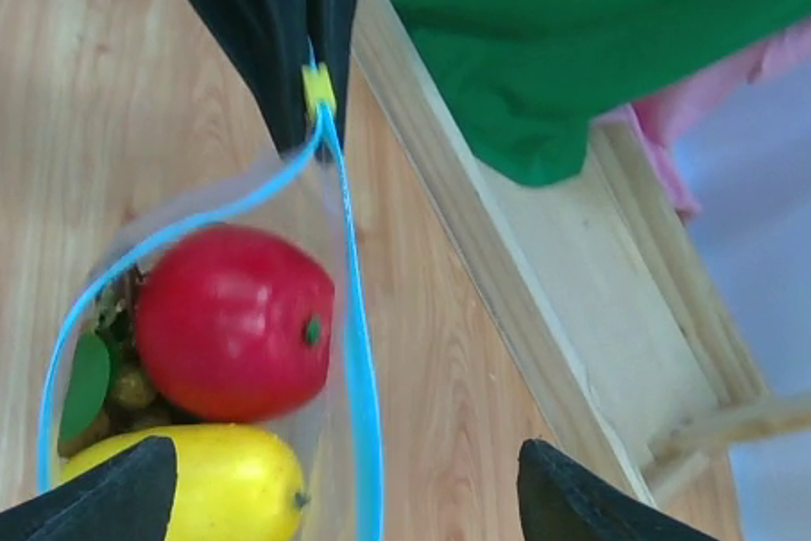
(1) If grasping right here misses the red fruit at (233, 307), was the gripper too far to the right or left in the camera view?
Solution: right
(2) If this photo were cut into a left photo and a right photo, which one, right or left, would the red fruit at (233, 307) mostly fit into?
Solution: left
